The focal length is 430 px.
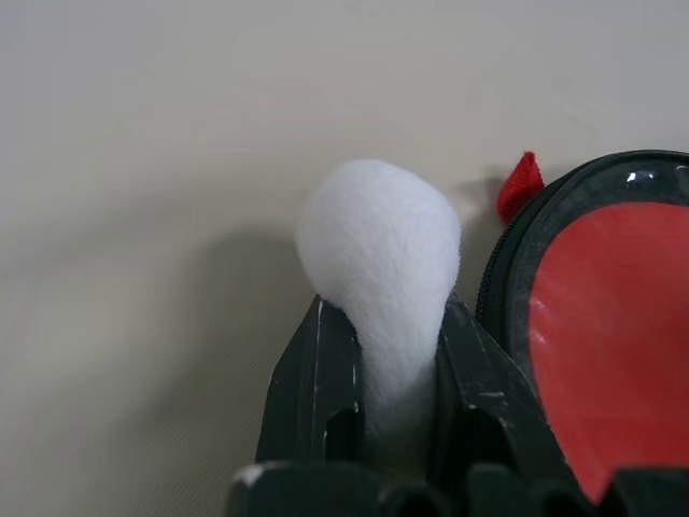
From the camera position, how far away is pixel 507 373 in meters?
0.06

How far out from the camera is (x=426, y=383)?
0.212ft

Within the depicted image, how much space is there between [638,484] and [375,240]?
0.153 feet

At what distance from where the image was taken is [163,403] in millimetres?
95

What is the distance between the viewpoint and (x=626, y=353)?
0.12 m

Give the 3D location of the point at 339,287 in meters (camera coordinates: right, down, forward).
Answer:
(-0.001, 0.005, 0.072)

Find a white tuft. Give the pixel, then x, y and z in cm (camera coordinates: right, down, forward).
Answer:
(379,260), at (0.5, 0.0, 6.8)

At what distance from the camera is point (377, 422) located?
0.213ft

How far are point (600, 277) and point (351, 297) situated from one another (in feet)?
0.32

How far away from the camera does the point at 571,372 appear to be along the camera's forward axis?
110 mm

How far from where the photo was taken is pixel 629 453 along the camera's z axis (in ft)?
0.34

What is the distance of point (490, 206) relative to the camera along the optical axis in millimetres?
152

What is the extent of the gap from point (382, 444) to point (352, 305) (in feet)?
0.07

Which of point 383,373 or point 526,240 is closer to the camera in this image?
point 383,373

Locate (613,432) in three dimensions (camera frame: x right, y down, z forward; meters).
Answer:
(0.067, 0.043, 0.104)

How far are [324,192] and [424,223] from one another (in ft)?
0.07

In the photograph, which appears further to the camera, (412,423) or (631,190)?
(631,190)

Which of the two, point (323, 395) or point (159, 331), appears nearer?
point (323, 395)
